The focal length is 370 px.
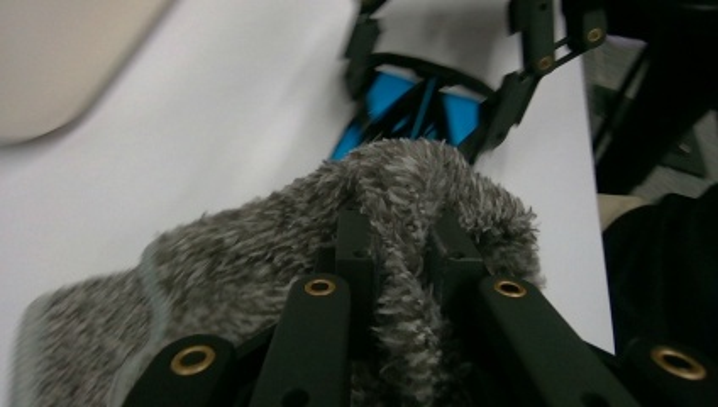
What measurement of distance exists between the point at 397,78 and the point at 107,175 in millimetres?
147

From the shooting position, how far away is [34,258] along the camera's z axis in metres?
0.149

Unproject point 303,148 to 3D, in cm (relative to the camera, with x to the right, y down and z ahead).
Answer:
(-2.9, -2.9, 19.3)

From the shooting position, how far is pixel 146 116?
19.4 centimetres

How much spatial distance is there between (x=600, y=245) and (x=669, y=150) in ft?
1.113

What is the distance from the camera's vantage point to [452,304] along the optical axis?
7.4cm

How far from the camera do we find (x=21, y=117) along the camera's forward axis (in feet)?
0.534

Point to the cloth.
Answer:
[254,255]

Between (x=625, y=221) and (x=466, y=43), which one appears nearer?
(x=466, y=43)

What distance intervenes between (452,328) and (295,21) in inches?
9.48

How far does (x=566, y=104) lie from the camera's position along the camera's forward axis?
0.759ft

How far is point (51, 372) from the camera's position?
9.1 centimetres

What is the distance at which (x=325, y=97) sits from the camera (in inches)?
8.45

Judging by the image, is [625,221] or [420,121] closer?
[420,121]

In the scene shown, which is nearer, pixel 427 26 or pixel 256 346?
pixel 256 346

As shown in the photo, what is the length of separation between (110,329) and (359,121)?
0.124 m

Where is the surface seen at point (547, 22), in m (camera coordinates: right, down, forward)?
(0.083, -0.080, 0.161)

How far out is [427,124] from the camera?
17.4 centimetres
